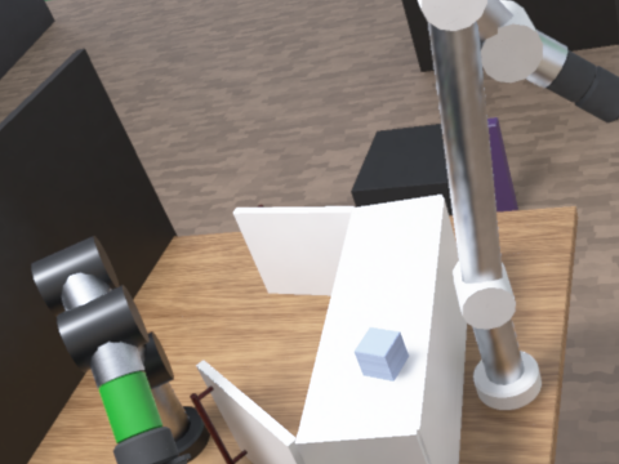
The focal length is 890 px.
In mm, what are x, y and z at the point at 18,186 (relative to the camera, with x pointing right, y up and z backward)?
(-509, 80, -1574)

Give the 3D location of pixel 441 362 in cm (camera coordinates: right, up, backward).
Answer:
(18.7, -18.5, -124.9)

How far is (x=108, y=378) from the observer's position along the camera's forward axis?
3.652 ft

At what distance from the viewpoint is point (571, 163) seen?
284.5 centimetres

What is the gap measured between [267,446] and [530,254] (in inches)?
24.70

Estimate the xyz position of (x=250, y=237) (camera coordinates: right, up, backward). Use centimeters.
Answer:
(-10.8, -1.1, -164.2)

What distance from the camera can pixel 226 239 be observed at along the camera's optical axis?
1934mm

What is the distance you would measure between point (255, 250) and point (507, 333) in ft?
1.861

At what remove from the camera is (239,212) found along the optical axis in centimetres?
161.2

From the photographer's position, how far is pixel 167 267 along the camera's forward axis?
191.7 cm

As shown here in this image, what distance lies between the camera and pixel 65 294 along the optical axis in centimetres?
117.8

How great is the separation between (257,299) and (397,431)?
68.6 cm

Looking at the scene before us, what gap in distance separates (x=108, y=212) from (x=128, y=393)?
754 mm

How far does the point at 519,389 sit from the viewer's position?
50.73 inches

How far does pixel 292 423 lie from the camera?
4.692ft

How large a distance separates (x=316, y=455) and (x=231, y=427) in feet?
0.867

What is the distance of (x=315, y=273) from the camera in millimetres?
1635
